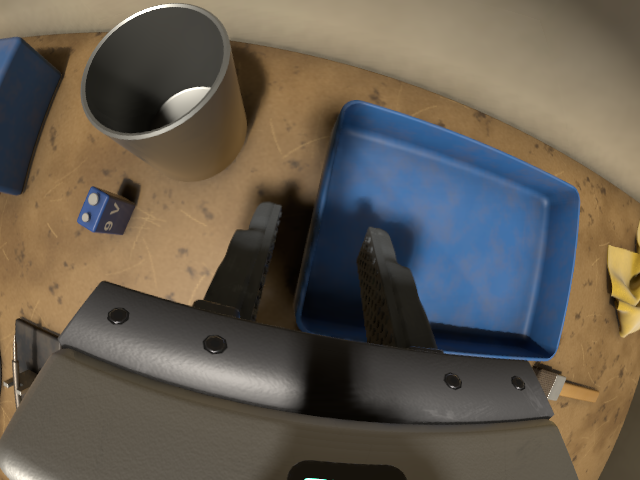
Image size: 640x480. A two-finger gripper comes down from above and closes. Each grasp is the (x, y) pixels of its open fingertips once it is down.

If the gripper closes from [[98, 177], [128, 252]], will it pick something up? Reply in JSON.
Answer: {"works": true}

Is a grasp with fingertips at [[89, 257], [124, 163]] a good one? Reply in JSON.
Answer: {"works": false, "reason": "blocked"}

